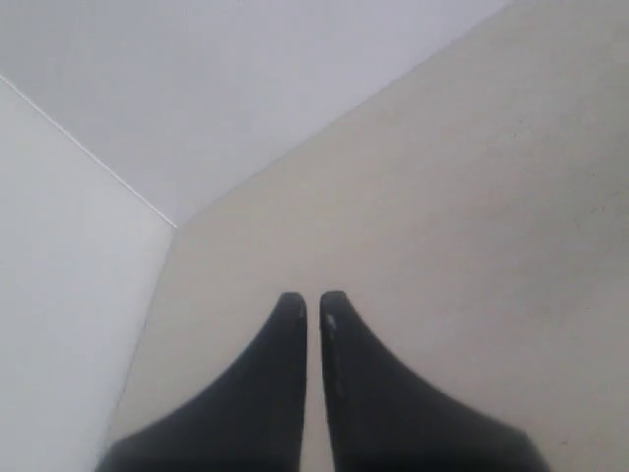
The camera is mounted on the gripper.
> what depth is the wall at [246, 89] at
Its depth is about 0.657 metres.
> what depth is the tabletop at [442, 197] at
Its depth is about 0.415 metres.
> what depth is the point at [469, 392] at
Its depth is about 0.280 metres.
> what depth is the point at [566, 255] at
Its depth is about 0.300 metres.
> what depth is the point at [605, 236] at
Its depth is about 0.292 metres.
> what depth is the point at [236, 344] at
Its depth is about 0.460 metres.
